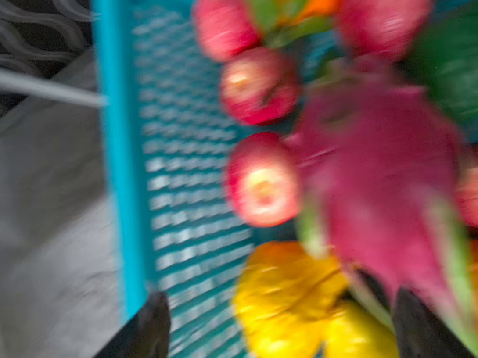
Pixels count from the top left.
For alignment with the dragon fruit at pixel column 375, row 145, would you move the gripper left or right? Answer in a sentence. Horizontally, the dragon fruit at pixel column 375, row 145 is offset from the gripper to the right.
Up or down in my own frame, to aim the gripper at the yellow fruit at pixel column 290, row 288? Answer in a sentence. In the gripper's frame, pointing straight at the yellow fruit at pixel column 290, row 288 requires the gripper to move down.
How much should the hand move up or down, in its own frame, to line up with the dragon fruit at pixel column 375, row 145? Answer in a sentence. The up/down move of the end effector in its own frame that lines it up with the dragon fruit at pixel column 375, row 145 is 2.7 centimetres up.
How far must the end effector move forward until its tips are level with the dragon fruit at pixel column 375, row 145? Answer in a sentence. The forward distance from the fingertips along the tool axis to the dragon fruit at pixel column 375, row 145 is 5.4 centimetres.
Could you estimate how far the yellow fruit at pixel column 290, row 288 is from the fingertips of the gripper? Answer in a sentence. From the end effector fingertips to the yellow fruit at pixel column 290, row 288 it is 8.6 centimetres.
